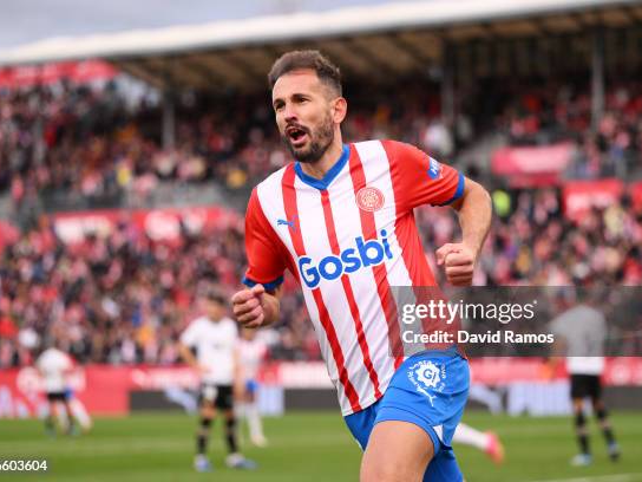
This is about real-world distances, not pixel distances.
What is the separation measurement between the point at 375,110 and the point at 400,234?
1379 inches

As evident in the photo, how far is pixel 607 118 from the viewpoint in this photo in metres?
33.4

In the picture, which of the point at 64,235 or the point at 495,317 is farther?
the point at 64,235

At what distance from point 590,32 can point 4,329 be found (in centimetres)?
1933

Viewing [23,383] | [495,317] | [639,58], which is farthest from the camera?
[639,58]

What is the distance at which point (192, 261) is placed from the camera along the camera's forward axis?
34538 millimetres

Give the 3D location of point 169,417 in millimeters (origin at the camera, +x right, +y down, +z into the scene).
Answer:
(-3519, 4094, 28726)

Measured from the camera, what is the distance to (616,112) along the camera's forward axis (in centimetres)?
3473

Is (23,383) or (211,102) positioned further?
(211,102)

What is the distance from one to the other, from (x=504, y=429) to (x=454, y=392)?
16.8 metres

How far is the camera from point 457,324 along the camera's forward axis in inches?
232

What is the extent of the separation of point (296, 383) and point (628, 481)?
15.9 m

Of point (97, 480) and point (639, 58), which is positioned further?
point (639, 58)

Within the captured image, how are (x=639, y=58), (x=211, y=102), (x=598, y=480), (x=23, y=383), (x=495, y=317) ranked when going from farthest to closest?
(x=211, y=102) → (x=639, y=58) → (x=23, y=383) → (x=598, y=480) → (x=495, y=317)

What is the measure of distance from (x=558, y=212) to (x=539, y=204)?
0.52 m

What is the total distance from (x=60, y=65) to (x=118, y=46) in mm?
5166

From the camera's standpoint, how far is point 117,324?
32.9 metres

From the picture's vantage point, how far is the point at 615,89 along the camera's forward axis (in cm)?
3655

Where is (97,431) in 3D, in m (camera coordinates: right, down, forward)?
(-4.49, 3.82, 24.84)

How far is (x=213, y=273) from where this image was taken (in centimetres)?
3338

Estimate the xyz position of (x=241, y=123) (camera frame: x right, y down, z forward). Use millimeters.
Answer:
(-2763, -4073, 42943)

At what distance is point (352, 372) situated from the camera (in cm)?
591

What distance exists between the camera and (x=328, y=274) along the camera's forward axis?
5910mm
